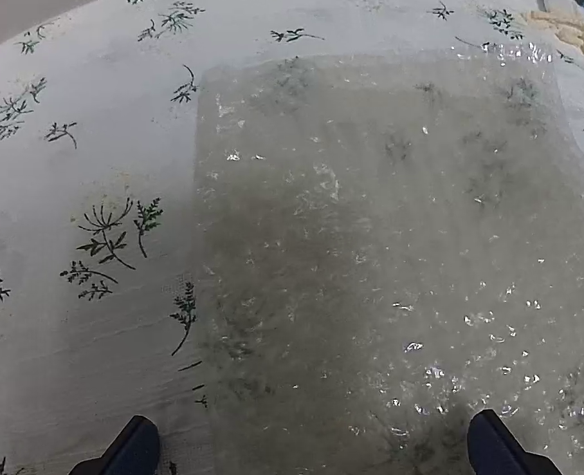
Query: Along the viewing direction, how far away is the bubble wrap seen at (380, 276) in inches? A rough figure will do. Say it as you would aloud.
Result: five inches
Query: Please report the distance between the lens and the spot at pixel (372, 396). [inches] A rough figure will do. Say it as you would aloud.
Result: four inches
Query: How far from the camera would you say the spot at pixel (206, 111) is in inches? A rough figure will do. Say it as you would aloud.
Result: seven inches
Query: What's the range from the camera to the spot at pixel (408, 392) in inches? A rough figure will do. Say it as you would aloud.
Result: four inches
